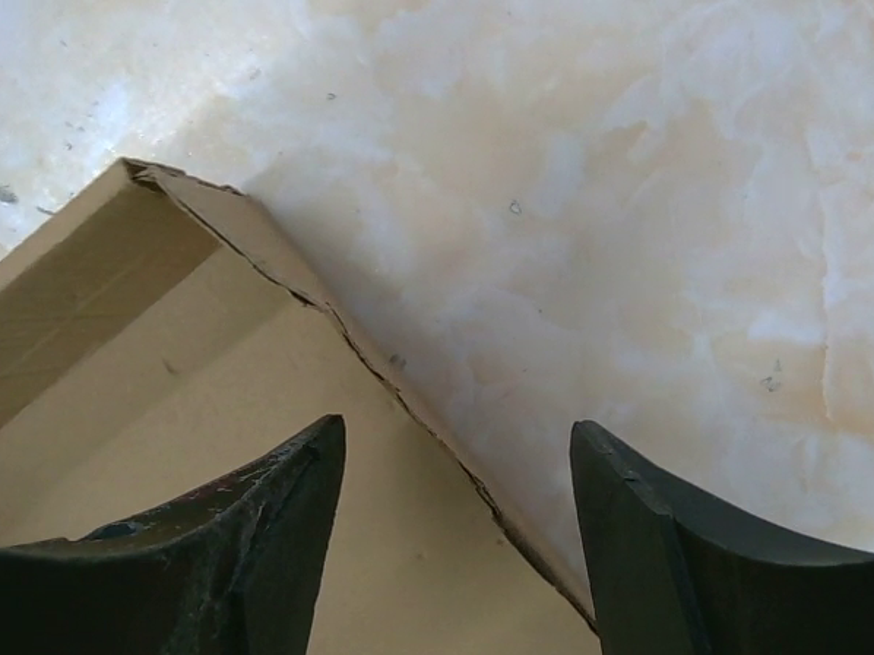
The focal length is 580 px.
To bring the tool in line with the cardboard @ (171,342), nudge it left.
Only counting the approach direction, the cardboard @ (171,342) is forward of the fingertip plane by 38 mm.
